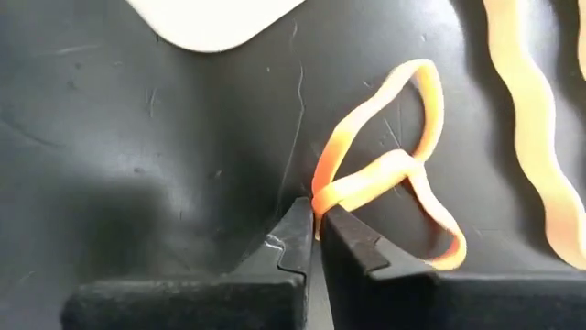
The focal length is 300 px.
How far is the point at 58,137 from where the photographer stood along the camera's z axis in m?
0.097

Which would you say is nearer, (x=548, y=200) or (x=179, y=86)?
(x=179, y=86)

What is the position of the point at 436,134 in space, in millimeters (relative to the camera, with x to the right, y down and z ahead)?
(59, -12, 121)

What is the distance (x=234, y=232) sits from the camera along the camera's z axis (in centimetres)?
10.8

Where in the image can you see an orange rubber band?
[389,179]

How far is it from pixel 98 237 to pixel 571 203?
0.182 metres

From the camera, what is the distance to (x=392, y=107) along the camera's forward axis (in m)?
0.120

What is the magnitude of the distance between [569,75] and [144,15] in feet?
0.593

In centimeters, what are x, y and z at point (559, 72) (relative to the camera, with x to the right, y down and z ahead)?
(12.2, -4.1, 13.4)

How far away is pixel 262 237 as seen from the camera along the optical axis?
0.110 m

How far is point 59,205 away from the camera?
0.097 m

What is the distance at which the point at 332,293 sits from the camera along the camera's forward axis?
86mm

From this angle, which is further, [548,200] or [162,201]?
[548,200]

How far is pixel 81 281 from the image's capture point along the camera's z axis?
0.098 metres

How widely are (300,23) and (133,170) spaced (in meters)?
0.081

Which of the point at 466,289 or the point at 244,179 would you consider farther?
the point at 244,179

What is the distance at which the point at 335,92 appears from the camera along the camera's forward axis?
0.116 meters

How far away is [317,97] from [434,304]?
0.089m
